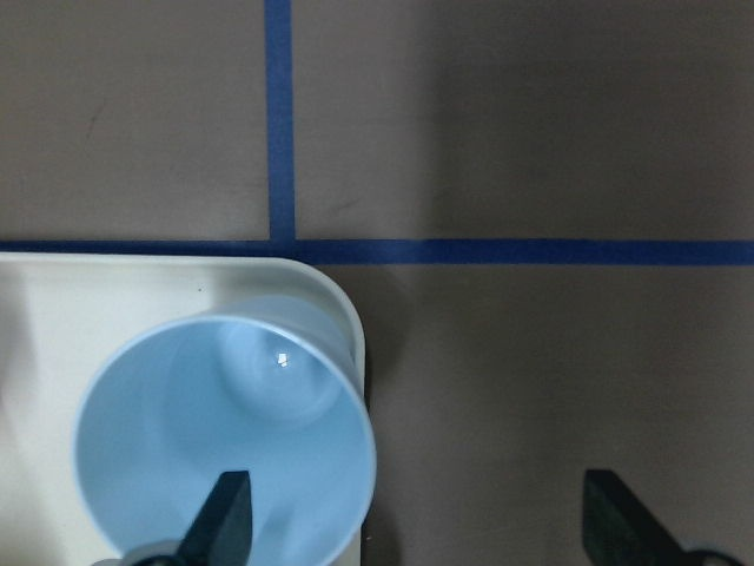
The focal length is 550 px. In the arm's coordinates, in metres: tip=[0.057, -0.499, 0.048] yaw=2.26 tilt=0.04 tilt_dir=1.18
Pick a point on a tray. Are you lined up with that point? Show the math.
Tray: at (119, 296)
Where the gripper would land: (408, 402)
Gap right in the picture ≈ -0.113 m
Gap up in the picture ≈ 0.047 m
Picture right, in the arm's axes = (cos(yaw), sin(yaw)) = (cos(2.26), sin(2.26)) = (-0.636, 0.772)
Picture up, in the arm's axes = (-sin(yaw), cos(yaw)) = (-0.772, -0.636)
Move = gap right × picture right + gap up × picture up = -0.113 × (-0.636, 0.772) + 0.047 × (-0.772, -0.636) = (0.036, -0.117) m
Goal = tip + move = (0.057, -0.499) + (0.036, -0.117) = (0.093, -0.616) m
Length of the move = √(0.036² + (-0.117)²) = 0.122 m
Lined up (within 0.02 m)? 0.122 ≥ 0.02, so no
